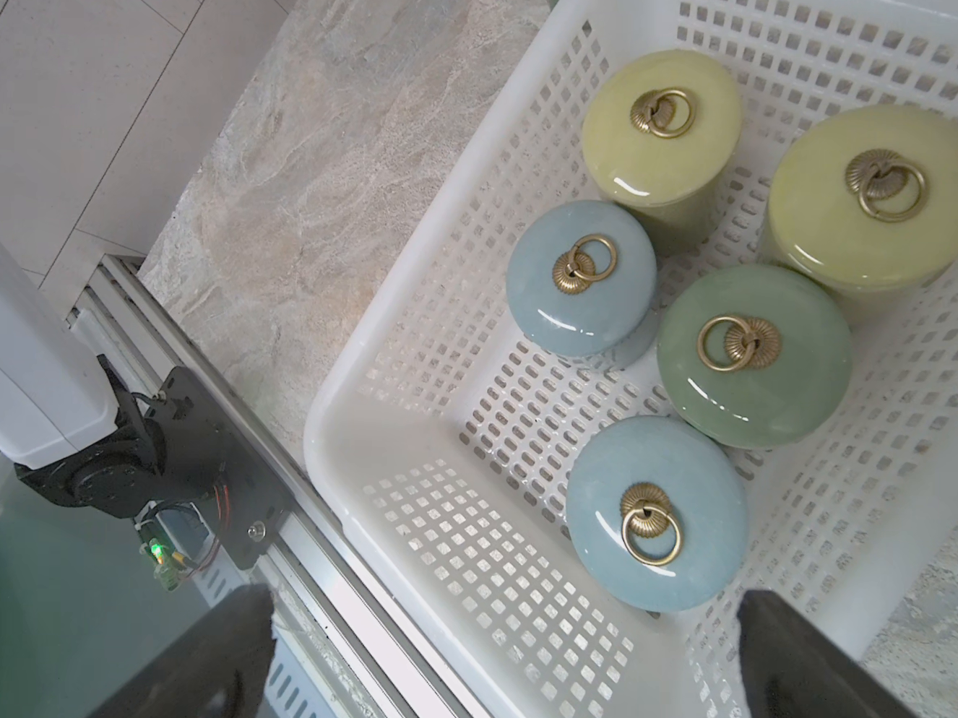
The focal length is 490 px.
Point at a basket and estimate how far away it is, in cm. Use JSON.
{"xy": [453, 421], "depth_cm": 37.4}
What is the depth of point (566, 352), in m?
0.264
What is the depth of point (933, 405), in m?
0.202
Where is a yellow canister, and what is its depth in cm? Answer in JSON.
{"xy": [660, 129], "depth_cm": 24.6}
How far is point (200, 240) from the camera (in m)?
0.542
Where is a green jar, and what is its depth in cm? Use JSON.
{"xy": [751, 334], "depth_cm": 21.2}
